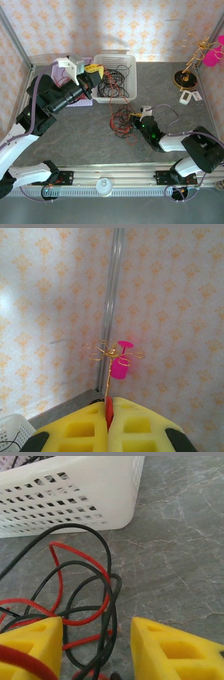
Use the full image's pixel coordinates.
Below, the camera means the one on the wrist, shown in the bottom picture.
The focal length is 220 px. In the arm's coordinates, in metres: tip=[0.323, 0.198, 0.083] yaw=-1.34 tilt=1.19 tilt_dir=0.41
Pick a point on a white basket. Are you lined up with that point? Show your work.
White basket: at (55, 486)
Where the gripper would land if lowered straight down: (140, 662)
Offset right in the image ≈ -0.023 m
Offset up in the image ≈ 0.093 m
Image right, in the arm's axes = (cos(yaw), sin(yaw)) = (cos(-1.34), sin(-1.34)) = (0.229, -0.973)
Image up, in the arm's axes = (-sin(yaw), cos(yaw)) = (0.973, 0.229)
Move = offset right × image right + offset up × image up = -0.023 × (0.229, -0.973) + 0.093 × (0.973, 0.229) = (0.085, 0.044) m
Goal = tip + move = (0.323, 0.198) + (0.085, 0.044) = (0.408, 0.242) m
Length of the move = √(0.085² + 0.044²) = 0.096 m
Lined up (within 0.02 m)? 0.096 ≥ 0.02, so no
